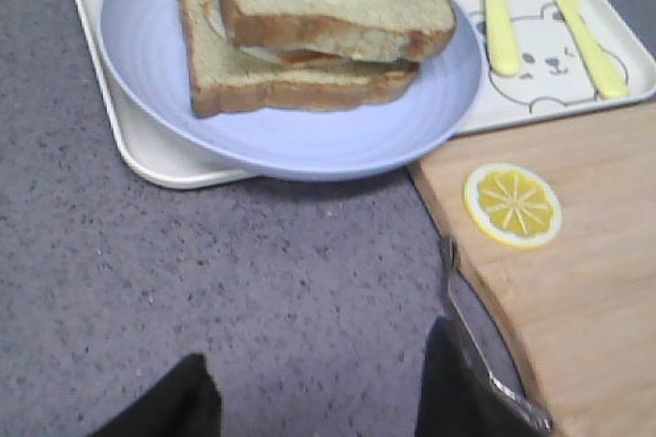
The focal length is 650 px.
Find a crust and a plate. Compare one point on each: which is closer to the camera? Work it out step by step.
Crust: at (328, 34), depth ≈ 34.1 cm
Plate: at (360, 141), depth ≈ 37.7 cm
Compare the depths: 34.1 < 37.7
Closer to the camera: crust
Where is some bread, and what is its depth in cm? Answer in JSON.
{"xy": [360, 15], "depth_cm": 34.8}
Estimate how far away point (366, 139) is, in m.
0.379
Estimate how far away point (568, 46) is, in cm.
47.5
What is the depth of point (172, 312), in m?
0.316
